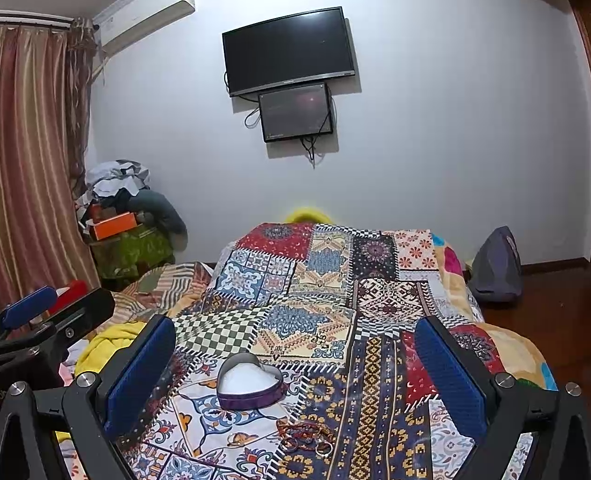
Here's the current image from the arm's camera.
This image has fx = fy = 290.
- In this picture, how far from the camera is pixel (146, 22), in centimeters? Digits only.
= 135.7
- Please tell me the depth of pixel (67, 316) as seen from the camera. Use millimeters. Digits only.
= 195
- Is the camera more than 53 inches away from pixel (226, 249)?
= No.
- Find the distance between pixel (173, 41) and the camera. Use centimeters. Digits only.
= 147.6
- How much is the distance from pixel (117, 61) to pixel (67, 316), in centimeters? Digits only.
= 235.1
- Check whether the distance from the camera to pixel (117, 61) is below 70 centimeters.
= No.
